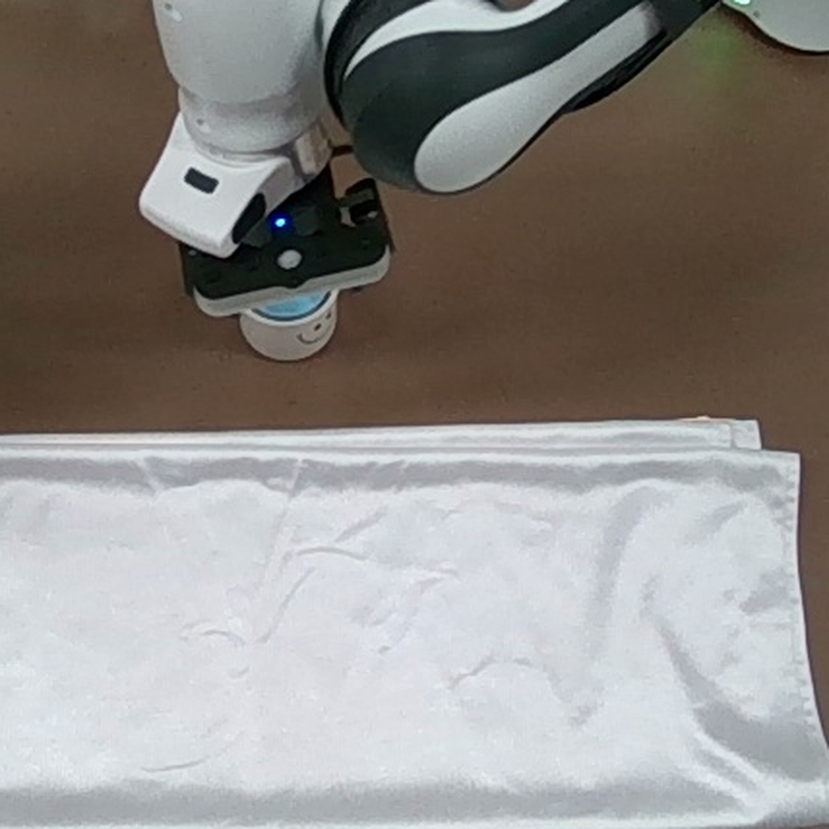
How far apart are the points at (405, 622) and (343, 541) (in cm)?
8.6
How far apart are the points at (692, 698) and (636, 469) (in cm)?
19.6
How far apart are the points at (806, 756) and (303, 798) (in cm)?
39.6
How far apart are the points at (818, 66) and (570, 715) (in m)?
0.691
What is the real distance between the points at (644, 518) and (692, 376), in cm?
14.7
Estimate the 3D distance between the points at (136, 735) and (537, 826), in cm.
32.6
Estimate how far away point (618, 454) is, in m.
1.090
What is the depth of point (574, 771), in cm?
101.7
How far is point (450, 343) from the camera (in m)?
1.153
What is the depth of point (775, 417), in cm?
112.2
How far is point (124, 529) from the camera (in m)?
1.102
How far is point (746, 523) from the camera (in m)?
1.080
